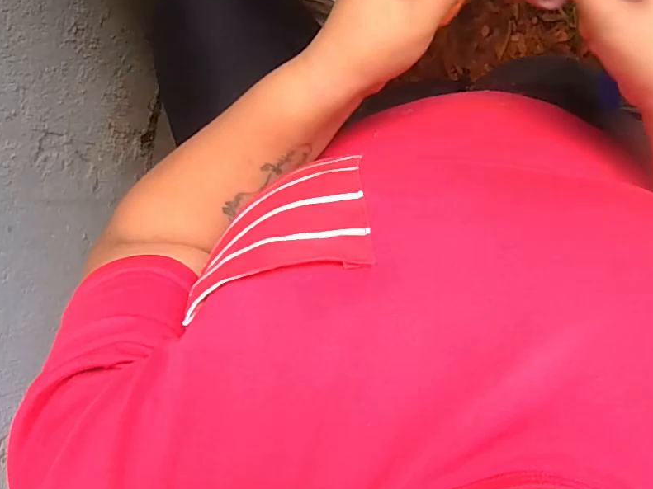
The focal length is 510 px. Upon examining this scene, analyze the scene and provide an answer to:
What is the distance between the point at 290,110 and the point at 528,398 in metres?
0.211

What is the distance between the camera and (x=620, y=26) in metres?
0.225

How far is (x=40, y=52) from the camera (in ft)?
1.940

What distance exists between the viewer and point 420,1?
0.849 ft

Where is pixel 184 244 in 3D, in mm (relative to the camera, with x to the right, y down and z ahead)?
(-101, 2, 352)

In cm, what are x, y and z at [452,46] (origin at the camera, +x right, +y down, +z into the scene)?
(21.1, -33.7, 80.0)

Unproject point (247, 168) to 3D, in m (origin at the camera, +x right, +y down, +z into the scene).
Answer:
(-0.052, -0.048, 0.328)

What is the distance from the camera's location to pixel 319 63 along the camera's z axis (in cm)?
28.5

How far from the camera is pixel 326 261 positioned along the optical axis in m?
0.231

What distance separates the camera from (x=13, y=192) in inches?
23.73

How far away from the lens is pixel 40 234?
0.678 m

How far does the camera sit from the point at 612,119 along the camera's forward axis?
32.8cm

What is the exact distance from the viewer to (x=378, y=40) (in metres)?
0.267
